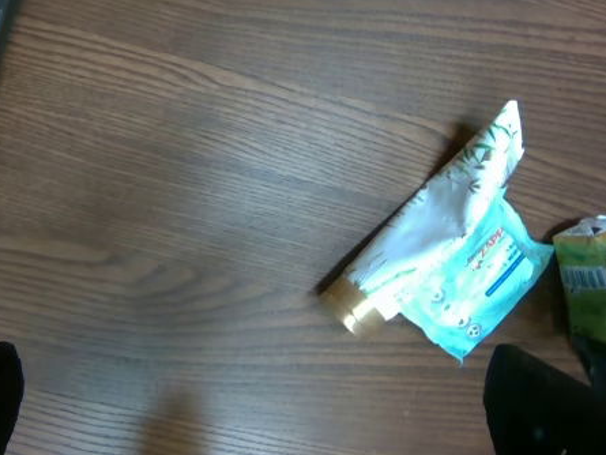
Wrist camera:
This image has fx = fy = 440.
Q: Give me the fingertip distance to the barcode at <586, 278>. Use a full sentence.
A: The barcode at <586, 278> is located 37.2 cm from the end effector's fingertips.
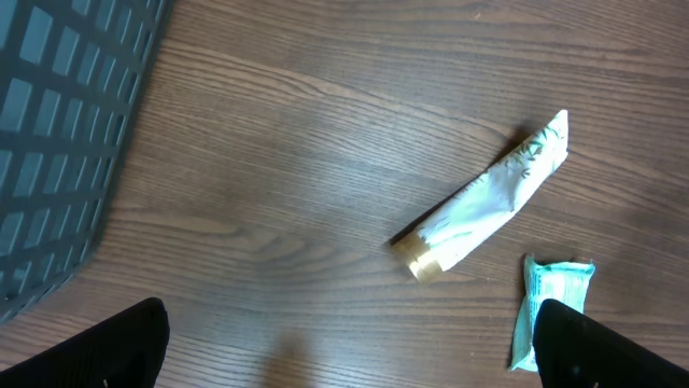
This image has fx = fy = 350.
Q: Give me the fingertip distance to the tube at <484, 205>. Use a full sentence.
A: The tube at <484, 205> is located 27.9 cm from the end effector's fingertips.
